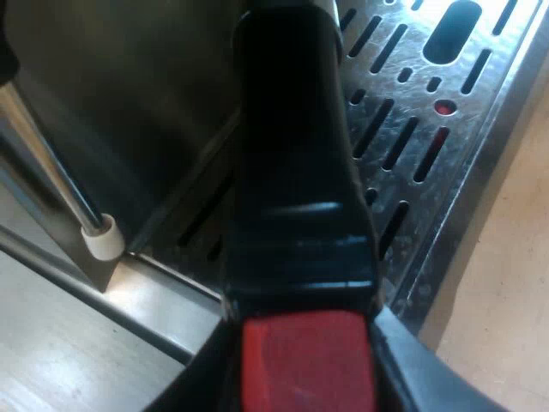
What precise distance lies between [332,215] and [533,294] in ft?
0.710

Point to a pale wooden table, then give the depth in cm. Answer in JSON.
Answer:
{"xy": [515, 300], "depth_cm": 26.4}

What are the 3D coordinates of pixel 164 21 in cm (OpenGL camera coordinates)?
(-4.4, 7.4, -19.6)

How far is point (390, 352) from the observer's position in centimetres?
8.9

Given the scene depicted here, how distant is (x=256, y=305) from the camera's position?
0.080 meters

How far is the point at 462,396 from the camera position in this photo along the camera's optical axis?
0.249ft

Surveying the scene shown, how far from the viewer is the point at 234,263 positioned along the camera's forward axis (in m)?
0.081

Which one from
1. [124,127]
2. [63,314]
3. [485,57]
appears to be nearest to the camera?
[124,127]

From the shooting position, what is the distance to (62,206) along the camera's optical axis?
0.601 ft

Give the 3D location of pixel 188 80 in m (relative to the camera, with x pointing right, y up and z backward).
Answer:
(-0.040, 0.059, -0.222)

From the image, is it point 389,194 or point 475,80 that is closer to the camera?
point 389,194

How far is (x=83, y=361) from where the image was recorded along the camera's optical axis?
0.211 m

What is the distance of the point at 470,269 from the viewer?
0.275 m

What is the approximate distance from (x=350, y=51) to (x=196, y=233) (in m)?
0.135

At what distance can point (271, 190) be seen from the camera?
89mm

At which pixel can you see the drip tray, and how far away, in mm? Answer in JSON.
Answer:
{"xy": [420, 103], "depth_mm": 262}

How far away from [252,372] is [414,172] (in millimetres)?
181

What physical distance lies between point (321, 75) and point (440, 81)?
184 millimetres

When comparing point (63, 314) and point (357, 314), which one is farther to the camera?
point (63, 314)
